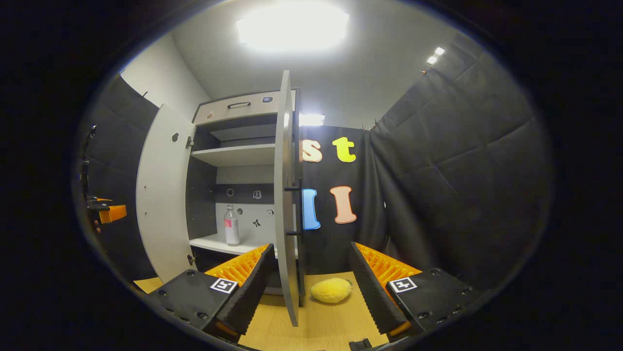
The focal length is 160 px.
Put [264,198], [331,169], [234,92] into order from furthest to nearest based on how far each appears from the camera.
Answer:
[234,92] > [331,169] > [264,198]

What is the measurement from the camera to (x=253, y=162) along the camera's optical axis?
2.622 feet

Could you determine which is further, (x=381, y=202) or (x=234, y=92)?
(x=234, y=92)

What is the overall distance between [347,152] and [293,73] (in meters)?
1.39

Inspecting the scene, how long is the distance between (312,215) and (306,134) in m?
0.76

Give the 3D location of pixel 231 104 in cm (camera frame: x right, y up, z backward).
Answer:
(-38.8, 39.3, -61.1)

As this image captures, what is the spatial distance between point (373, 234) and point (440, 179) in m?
0.68

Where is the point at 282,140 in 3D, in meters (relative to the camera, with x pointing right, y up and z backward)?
(-0.059, 0.081, -0.307)

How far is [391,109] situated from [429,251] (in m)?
1.16

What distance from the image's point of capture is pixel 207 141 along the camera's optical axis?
70.5 cm

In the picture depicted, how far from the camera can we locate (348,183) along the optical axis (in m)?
1.18

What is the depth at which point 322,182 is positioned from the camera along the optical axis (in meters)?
1.15

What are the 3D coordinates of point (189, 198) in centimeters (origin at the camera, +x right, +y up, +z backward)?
(-56.2, -11.7, -54.8)

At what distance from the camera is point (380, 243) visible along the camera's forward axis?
993 mm

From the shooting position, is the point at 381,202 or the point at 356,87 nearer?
the point at 381,202

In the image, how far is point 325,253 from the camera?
38.85 inches

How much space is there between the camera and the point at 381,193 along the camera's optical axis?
112.5cm

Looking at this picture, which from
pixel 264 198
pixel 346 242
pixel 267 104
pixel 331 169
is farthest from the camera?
pixel 331 169

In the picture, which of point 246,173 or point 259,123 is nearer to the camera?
point 259,123

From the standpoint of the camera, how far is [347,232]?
104.6 centimetres

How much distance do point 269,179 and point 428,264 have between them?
1066 millimetres

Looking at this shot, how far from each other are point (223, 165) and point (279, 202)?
2.383 feet

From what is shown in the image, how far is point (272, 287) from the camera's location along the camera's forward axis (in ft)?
1.51
